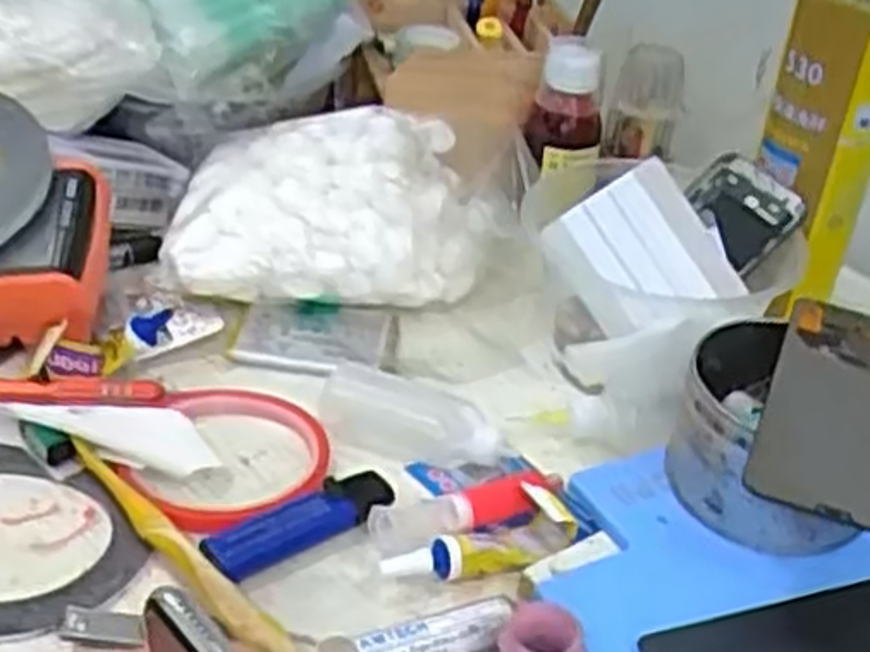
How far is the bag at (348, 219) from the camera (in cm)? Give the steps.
Endpoints: (171, 217), (498, 227)
Physical span ≈ 18.0 cm
Apparent span = √((498 − 171)² + (227 − 217)²) = 327 px
Focal length ≈ 1170 px
Distance from the camera = focal length × physical span ÷ apparent span = 1170 × 18.0 ÷ 327 = 64.4 cm
